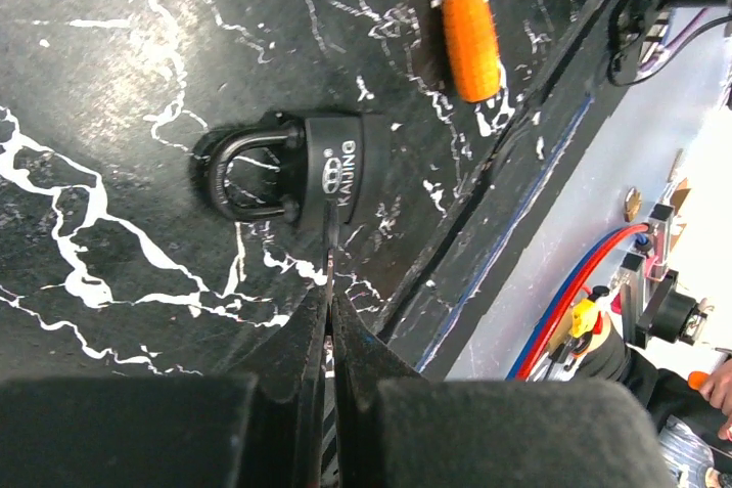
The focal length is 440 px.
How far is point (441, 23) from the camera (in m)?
0.251
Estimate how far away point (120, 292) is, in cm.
18.2
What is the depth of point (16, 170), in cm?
14.4
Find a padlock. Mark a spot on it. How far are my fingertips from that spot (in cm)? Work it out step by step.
Where the fingertips would meet: at (328, 299), depth ≈ 14.9 cm
Padlock: at (332, 145), depth ≈ 19.8 cm
Ahead = object depth - fingertip depth = 19.8 - 14.9 = 4.9 cm
Right of the fingertips ≈ 0.1 cm
Down from the fingertips ≈ -6.3 cm
Distance = √(ahead² + right² + down²) = √(4.9² + 0.1² + (-6.3)²) = 8.0 cm
